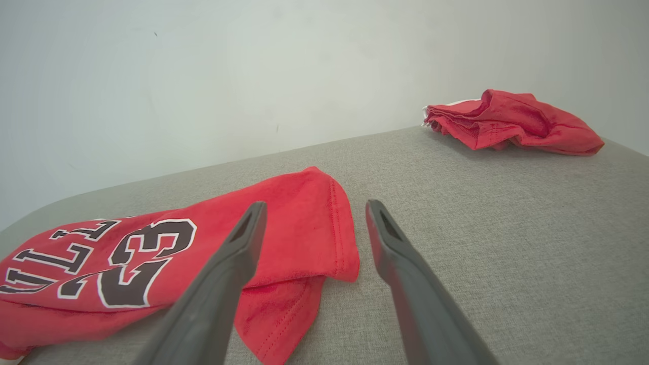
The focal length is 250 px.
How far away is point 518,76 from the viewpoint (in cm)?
52.8

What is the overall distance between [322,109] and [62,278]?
1.669ft

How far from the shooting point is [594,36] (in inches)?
18.98

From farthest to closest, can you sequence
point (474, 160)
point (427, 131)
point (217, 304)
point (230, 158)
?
1. point (230, 158)
2. point (427, 131)
3. point (474, 160)
4. point (217, 304)

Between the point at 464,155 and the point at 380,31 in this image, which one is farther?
the point at 380,31

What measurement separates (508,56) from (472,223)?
0.507m

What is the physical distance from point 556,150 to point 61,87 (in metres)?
0.935

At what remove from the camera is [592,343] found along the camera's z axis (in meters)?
0.131

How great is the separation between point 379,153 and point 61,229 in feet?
1.218

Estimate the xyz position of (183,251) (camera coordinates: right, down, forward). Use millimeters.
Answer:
(-116, 41, 199)

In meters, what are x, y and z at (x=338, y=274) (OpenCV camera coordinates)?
(0.009, 0.051, 0.173)

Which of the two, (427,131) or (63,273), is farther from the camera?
(427,131)

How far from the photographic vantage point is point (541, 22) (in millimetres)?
474

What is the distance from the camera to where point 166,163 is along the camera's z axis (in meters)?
0.639

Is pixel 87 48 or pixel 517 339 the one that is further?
pixel 87 48

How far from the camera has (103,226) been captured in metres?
0.234

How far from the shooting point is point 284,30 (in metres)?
0.487

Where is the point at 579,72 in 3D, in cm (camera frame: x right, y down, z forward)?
(55.7, -28.2, 52.0)

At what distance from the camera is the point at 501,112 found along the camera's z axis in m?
0.257

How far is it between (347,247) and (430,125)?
32.3 cm

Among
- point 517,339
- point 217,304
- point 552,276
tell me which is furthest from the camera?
point 552,276

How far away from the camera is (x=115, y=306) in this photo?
169mm

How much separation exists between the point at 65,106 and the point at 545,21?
1.078 meters
